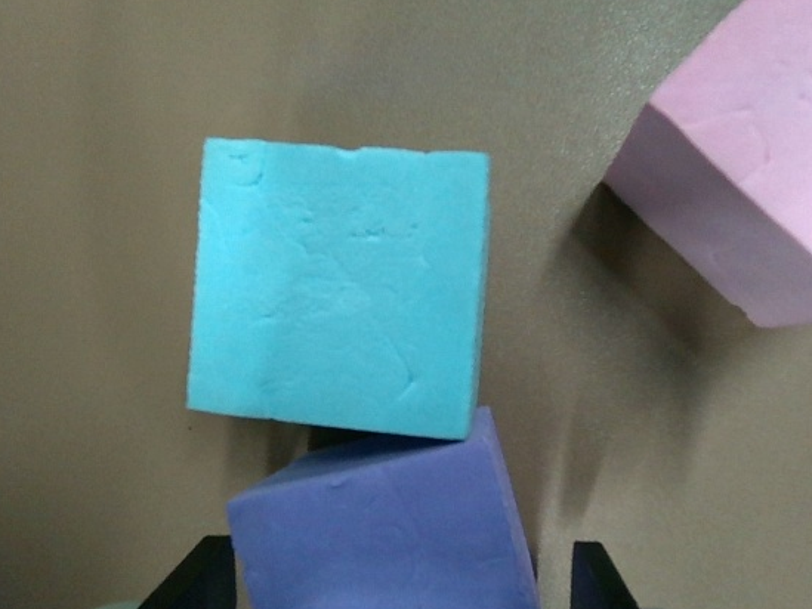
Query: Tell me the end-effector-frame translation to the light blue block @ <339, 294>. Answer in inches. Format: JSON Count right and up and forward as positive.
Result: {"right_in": -0.4, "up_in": 3.1, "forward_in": -1.5}
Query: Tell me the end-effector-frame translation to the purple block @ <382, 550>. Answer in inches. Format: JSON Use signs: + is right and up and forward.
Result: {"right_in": -0.1, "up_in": 1.0, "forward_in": -1.6}
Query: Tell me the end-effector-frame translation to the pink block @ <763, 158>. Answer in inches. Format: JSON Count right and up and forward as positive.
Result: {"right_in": 2.9, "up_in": 4.1, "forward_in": -1.8}
